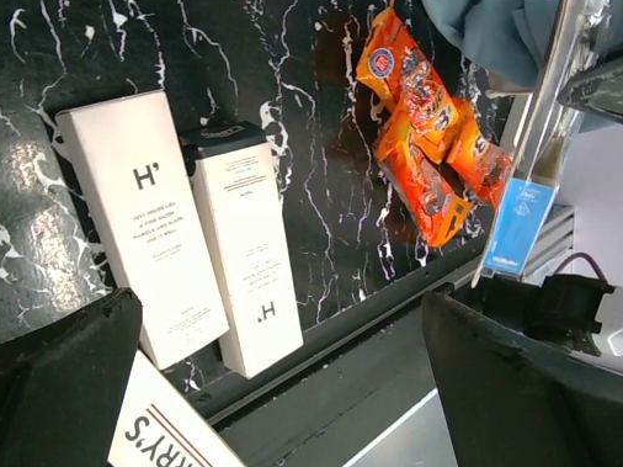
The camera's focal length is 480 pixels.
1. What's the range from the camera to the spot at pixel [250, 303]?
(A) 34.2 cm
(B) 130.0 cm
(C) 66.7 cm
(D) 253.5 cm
A
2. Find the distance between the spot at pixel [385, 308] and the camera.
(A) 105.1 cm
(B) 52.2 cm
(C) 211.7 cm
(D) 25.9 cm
B
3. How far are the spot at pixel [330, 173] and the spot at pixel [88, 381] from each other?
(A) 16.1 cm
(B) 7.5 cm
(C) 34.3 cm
C
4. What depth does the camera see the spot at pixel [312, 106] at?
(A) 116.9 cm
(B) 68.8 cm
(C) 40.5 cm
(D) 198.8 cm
C
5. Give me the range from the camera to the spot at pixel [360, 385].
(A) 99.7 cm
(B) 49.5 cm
B
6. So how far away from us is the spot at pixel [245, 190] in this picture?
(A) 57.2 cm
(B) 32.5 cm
B
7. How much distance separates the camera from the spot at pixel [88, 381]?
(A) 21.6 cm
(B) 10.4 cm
B
